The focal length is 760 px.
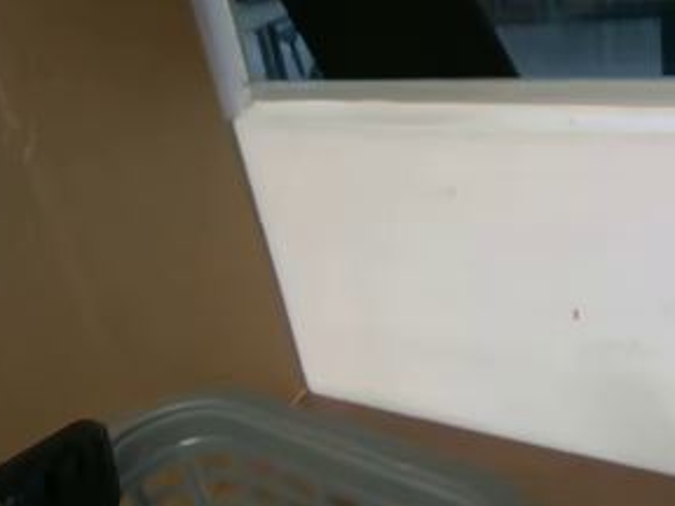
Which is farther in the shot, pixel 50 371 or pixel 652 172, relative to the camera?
pixel 50 371

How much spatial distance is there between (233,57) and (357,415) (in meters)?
0.425

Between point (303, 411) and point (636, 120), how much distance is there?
0.332 meters

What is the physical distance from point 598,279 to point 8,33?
0.514m

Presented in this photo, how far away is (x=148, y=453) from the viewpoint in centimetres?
50.8

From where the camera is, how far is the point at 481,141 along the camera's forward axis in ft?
2.131

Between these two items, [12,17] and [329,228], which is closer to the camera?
[12,17]

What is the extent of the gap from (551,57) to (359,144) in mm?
199

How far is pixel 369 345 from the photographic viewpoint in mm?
855

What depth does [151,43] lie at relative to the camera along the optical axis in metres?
0.697

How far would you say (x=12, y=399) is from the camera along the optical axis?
633mm

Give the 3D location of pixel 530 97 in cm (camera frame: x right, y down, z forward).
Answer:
(16.5, -13.2, 62.5)

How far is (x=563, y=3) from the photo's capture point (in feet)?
1.932

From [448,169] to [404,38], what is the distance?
12.9 cm

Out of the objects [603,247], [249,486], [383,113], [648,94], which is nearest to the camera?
[249,486]

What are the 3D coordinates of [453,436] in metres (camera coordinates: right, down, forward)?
(0.128, 0.197, 0.829)

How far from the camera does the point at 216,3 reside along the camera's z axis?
0.755m

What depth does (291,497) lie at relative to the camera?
1.618 feet

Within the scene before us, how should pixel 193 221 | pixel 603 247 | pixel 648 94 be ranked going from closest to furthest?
pixel 648 94, pixel 603 247, pixel 193 221

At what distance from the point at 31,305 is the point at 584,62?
0.487 metres

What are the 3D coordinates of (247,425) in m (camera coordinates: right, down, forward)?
(-0.054, 0.106, 0.492)

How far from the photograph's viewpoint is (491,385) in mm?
784

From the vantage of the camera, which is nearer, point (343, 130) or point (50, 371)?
point (50, 371)
